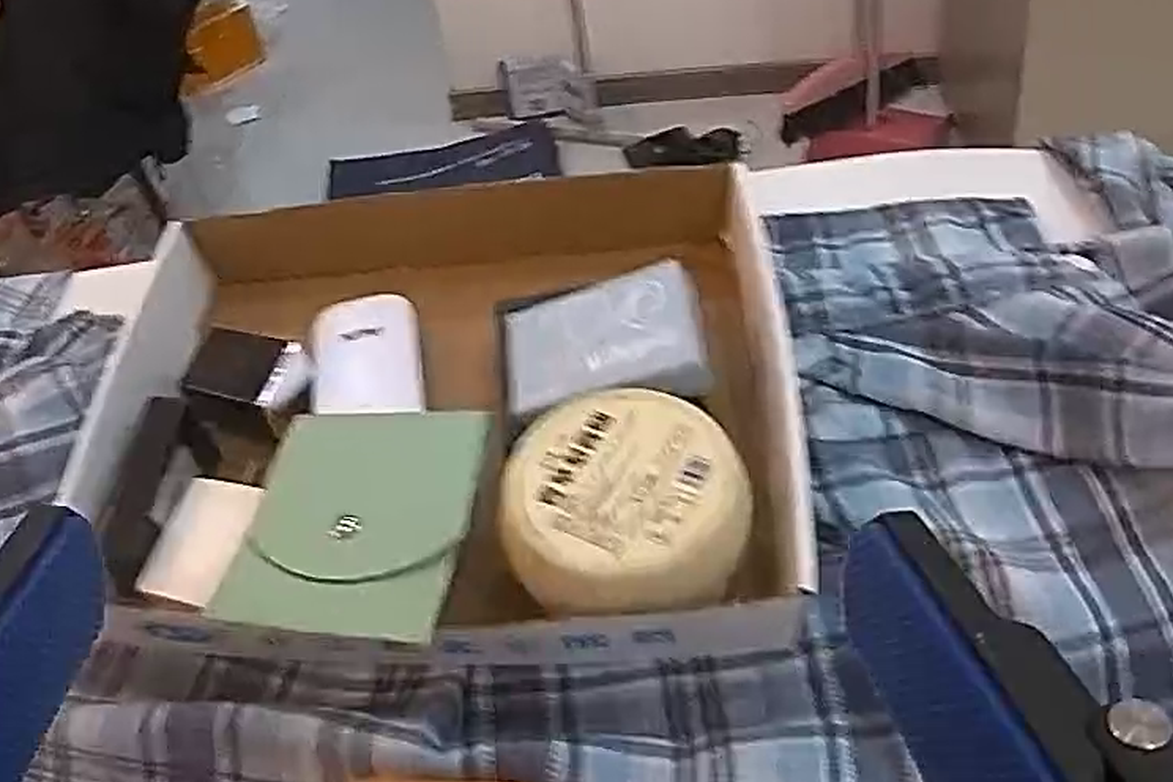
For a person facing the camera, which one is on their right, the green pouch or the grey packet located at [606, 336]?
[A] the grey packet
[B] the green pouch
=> B
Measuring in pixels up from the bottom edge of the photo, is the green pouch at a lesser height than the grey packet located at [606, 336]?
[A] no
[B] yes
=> B
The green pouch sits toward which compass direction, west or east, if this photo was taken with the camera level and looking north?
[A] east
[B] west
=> B
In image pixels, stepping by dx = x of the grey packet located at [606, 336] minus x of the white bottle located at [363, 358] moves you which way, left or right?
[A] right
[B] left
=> A
